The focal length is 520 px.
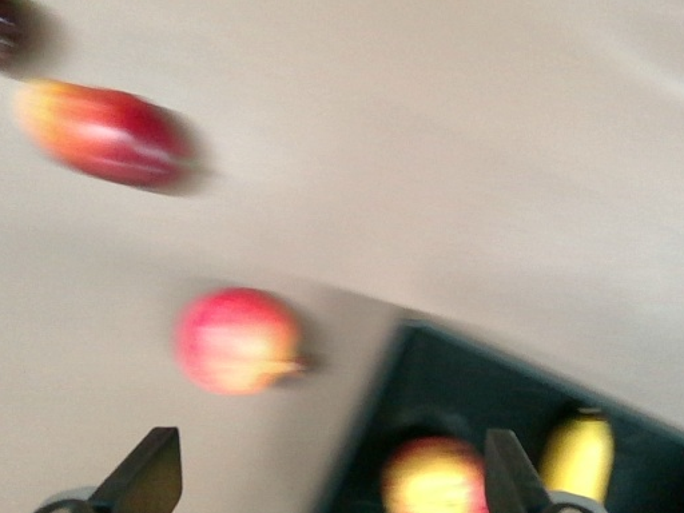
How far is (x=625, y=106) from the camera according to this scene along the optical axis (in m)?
0.39

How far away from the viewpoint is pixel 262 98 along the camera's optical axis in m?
0.41

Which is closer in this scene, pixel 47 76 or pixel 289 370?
pixel 289 370

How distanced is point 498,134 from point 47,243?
1.236 feet

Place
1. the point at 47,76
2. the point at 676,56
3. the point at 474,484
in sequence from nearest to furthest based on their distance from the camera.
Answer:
the point at 474,484 < the point at 676,56 < the point at 47,76

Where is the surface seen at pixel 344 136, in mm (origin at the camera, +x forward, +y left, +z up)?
(410, -2, 94)

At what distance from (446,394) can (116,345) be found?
0.907 ft

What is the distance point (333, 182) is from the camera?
413 mm

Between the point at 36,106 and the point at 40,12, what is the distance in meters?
0.10

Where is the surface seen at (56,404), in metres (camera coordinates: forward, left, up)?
(0.446, 0.242, -0.126)

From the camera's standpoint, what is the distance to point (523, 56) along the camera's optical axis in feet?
1.30

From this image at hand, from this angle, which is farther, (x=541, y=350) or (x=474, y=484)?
(x=541, y=350)

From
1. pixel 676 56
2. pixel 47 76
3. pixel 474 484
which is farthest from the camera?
pixel 47 76

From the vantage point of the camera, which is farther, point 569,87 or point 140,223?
point 140,223

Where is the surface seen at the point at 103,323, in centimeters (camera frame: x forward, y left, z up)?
(43.7, 19.8, -5.6)

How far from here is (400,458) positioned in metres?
0.39

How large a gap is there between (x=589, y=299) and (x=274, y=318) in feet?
0.82

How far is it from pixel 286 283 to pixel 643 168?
0.975ft

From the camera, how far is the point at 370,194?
412mm

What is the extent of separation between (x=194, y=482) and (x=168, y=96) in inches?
12.64

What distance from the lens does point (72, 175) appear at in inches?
16.86

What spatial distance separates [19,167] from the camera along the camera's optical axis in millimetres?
431

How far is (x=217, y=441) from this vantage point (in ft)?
1.44
